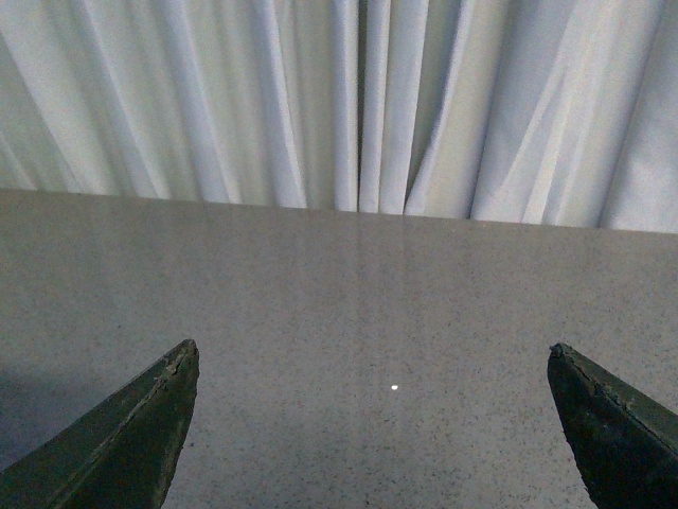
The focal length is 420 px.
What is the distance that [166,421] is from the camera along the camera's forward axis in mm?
83

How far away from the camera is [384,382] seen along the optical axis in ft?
1.275

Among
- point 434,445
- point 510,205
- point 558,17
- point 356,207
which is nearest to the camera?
point 434,445

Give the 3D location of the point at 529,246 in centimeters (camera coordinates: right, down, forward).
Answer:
(26.7, -1.8, 59.1)

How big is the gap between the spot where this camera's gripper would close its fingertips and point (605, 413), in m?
0.048

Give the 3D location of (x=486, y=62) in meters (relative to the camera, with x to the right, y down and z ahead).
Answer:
(0.188, -0.252, 0.535)

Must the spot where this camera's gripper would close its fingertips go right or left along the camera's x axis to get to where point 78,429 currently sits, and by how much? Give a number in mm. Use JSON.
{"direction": "left", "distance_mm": 51}

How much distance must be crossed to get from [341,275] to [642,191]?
427 mm

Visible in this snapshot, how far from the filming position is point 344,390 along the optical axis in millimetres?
381

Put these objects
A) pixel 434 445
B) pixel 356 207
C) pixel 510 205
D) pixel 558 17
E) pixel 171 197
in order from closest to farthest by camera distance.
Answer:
pixel 434 445, pixel 558 17, pixel 510 205, pixel 356 207, pixel 171 197

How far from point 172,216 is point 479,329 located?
0.523 metres

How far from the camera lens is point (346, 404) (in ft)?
1.209

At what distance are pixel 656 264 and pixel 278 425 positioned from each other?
51.9 cm

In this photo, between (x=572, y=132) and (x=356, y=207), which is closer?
(x=572, y=132)

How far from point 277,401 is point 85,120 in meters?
0.644

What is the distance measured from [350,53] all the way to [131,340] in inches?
17.20

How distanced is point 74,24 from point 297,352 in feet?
2.013

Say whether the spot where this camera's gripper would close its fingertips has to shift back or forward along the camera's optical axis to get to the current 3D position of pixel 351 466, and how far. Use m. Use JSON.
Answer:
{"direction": "forward", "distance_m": 0.219}

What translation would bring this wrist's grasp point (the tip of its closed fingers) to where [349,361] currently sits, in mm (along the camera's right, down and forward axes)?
(2, 77, 313)

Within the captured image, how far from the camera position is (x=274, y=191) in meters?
0.721

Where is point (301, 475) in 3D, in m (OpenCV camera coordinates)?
(-0.028, 0.161, 0.314)

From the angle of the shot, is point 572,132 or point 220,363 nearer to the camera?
point 220,363

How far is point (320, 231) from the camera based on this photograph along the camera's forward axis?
0.646 meters

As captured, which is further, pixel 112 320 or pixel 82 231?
pixel 82 231

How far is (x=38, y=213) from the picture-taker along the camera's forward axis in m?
0.723

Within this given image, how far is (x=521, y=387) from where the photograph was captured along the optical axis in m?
0.379

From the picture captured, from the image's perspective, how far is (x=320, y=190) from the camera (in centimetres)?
70.8
